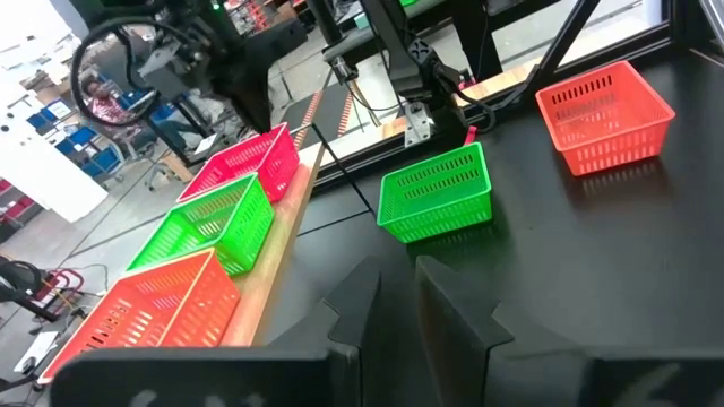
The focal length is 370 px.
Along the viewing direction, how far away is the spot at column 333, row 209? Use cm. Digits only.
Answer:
67
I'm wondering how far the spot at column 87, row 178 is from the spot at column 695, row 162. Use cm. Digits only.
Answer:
536
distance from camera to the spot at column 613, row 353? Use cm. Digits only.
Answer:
3
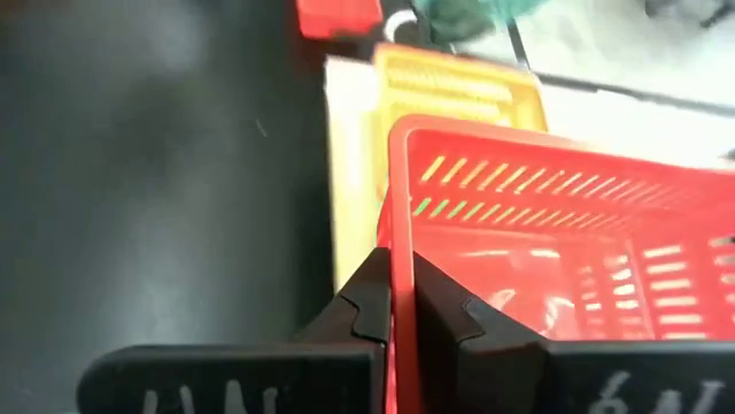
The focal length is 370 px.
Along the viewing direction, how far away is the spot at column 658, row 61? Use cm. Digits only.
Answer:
209
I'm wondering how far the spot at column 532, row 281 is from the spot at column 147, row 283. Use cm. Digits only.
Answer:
34
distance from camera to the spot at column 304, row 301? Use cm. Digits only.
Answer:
39
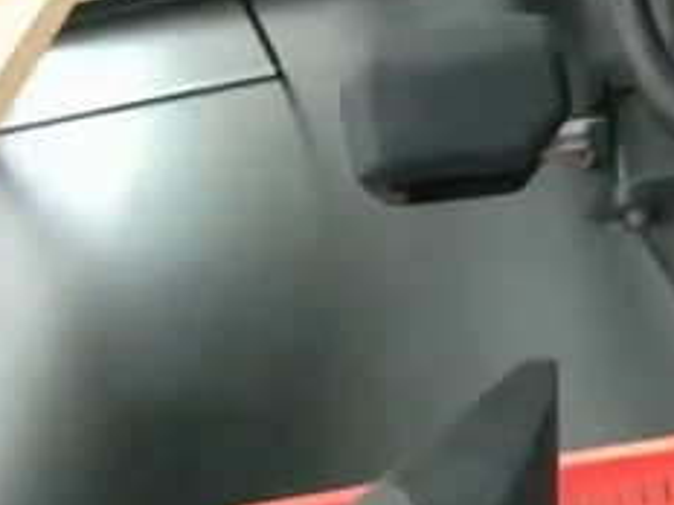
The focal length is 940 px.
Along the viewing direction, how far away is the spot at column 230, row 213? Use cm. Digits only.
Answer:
50
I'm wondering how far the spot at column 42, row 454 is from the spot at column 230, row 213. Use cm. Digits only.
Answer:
14
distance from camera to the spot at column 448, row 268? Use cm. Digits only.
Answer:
42
